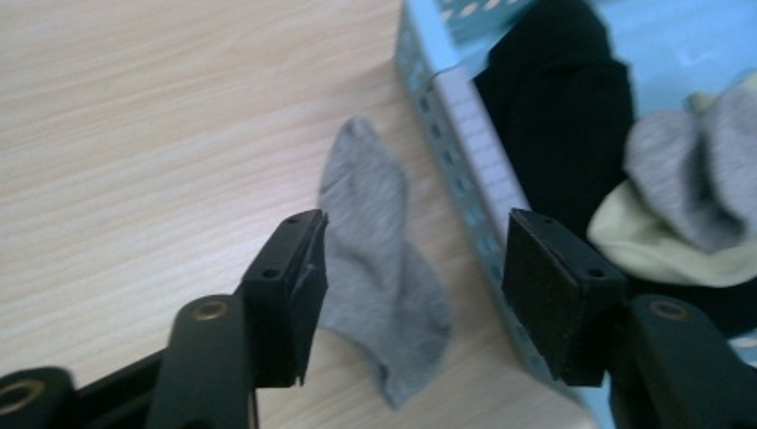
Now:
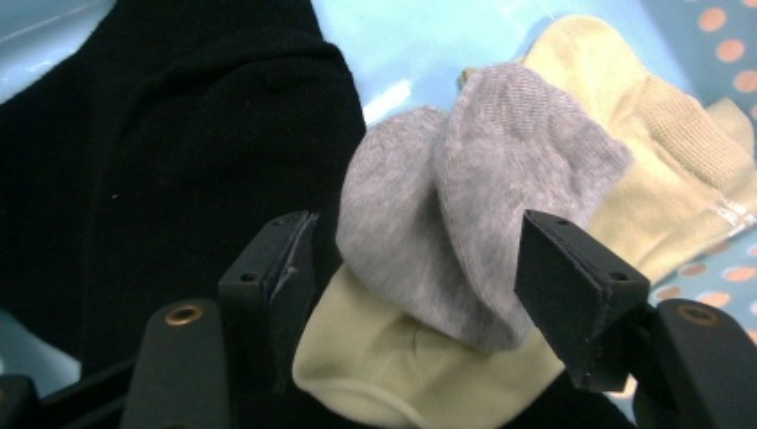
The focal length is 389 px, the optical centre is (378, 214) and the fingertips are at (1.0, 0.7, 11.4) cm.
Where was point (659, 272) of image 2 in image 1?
out of view
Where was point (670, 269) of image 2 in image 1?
out of view
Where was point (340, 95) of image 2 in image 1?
[626, 92]
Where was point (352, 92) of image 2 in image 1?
[630, 92]
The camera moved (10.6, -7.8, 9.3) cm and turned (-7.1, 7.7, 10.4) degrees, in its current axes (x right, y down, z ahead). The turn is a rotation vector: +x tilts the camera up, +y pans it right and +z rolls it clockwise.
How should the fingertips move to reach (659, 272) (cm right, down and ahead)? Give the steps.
Same point in image 1: out of view, so can't triangulate
Depth ≈ 14.4 cm
Right of the camera = (x - centre x) * depth / focal length = (659 - 378) * 14.4 / 389 = 10.4 cm
Down from the camera = (y - centre y) * depth / focal length = (272 - 214) * 14.4 / 389 = 2.1 cm
From the fingertips = (right, down, depth) - fingertips = (10.4, 2.1, 14.4) - (1.0, 0.7, 11.4) = (9.4, 1.4, 3.0) cm
Between the fingers? no
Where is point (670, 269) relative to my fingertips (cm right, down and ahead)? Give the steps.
Same point in image 1: out of view, so can't triangulate
Depth ≈ 14.4 cm
Right of the camera = (x - centre x) * depth / focal length = (670 - 378) * 14.4 / 389 = 10.8 cm
Down from the camera = (y - centre y) * depth / focal length = (269 - 214) * 14.4 / 389 = 2.0 cm
From the fingertips = (right, down, depth) - fingertips = (10.8, 2.0, 14.4) - (1.0, 0.7, 11.4) = (9.8, 1.3, 3.0) cm
Between the fingers? no
